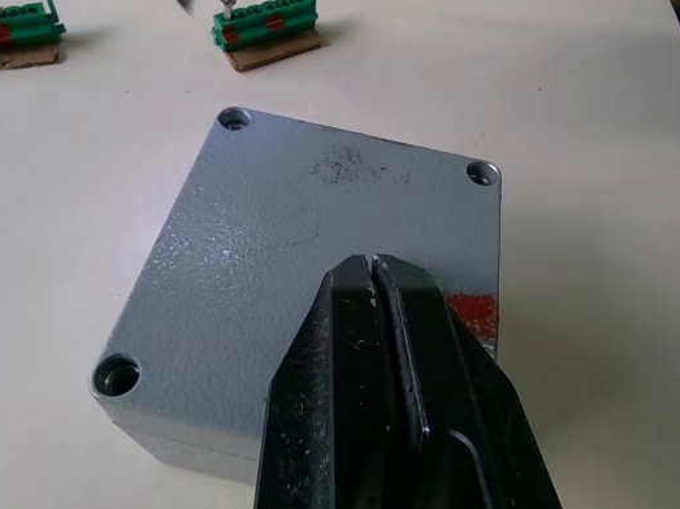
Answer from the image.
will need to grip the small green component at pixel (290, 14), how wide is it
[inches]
0.6 inches
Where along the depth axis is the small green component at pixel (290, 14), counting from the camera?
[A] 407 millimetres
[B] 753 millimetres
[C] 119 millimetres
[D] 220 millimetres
D
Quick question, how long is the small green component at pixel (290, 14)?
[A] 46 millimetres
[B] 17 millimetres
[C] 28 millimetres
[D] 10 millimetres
A
